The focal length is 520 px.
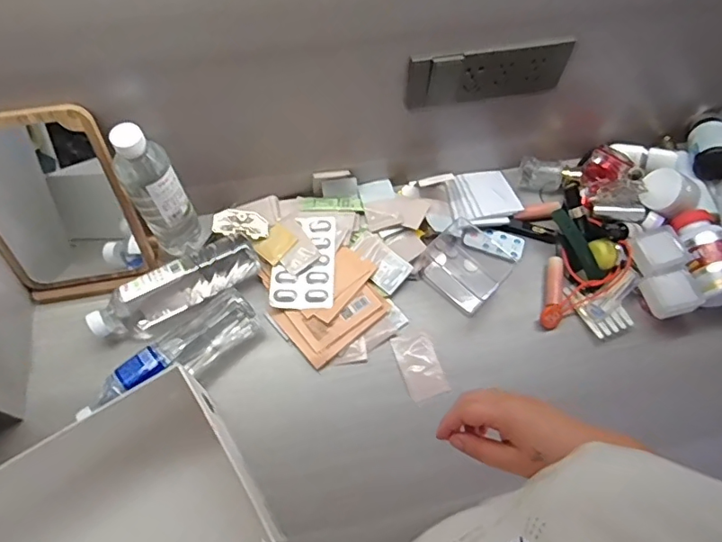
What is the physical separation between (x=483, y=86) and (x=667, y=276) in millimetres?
344

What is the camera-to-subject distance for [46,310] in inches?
26.89

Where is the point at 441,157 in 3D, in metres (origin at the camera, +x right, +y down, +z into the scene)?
(0.120, -0.170, 0.782)

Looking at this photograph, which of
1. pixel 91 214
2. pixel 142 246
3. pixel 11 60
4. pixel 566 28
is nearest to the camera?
pixel 11 60

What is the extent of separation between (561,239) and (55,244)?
2.366 ft

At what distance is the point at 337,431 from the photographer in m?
0.633

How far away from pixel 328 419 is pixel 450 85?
426 mm

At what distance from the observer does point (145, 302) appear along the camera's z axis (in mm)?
687

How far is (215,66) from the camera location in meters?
0.577

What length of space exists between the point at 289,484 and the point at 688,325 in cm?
55.2

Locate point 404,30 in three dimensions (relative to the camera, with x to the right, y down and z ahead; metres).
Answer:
(0.047, -0.263, 0.571)

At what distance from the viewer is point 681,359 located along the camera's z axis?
0.667m

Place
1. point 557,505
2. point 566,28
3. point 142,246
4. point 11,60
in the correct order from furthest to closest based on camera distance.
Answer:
point 142,246 → point 566,28 → point 11,60 → point 557,505

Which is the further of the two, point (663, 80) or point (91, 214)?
point (91, 214)

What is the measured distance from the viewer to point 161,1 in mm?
513

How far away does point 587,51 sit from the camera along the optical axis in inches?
25.90

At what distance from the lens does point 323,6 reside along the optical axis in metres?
0.534

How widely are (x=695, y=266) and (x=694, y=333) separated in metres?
0.089

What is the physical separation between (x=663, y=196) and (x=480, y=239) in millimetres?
262

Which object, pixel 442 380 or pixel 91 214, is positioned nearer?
pixel 442 380

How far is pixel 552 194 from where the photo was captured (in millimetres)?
786

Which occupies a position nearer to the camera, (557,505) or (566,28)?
(557,505)

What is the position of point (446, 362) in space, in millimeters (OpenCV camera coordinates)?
(112, 120, 684)
